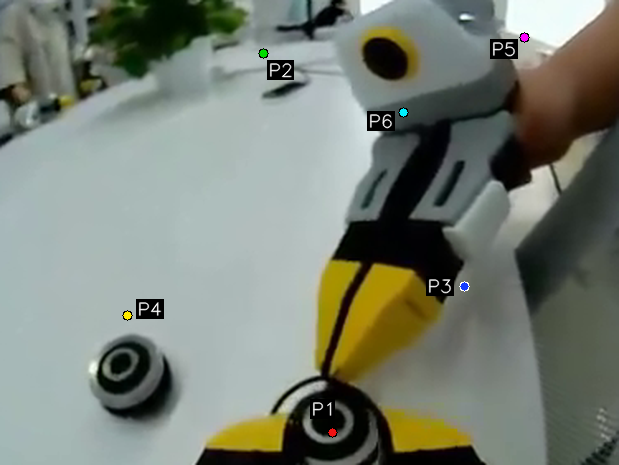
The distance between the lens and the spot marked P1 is 114 mm.
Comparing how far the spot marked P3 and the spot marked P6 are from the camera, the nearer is the spot marked P6.
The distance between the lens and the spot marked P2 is 1260 mm.
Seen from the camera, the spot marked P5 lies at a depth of 3709 mm.
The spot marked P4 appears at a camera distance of 193 mm.
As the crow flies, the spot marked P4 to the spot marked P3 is 209 mm.
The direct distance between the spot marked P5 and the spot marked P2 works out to 4511 mm.
